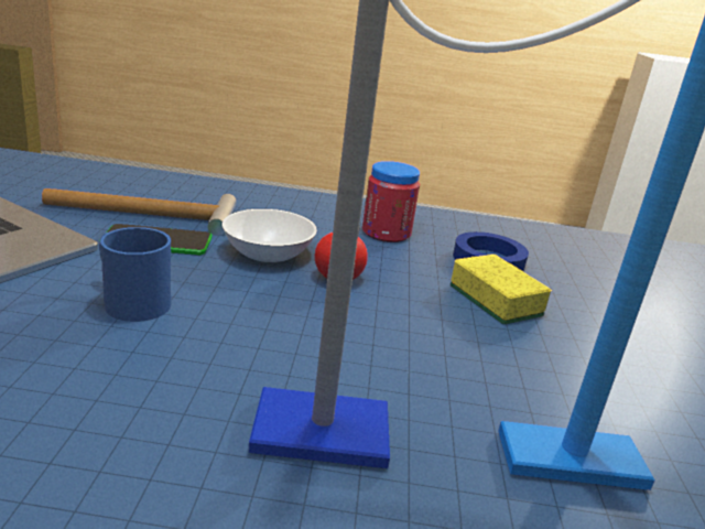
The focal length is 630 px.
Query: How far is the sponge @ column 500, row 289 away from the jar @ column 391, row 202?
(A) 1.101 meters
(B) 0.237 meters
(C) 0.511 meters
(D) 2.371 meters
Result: (B) 0.237 meters
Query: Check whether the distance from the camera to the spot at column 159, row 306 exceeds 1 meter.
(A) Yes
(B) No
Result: (B) No
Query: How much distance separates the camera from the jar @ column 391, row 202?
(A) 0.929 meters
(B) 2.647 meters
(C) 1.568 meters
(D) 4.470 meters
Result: (A) 0.929 meters
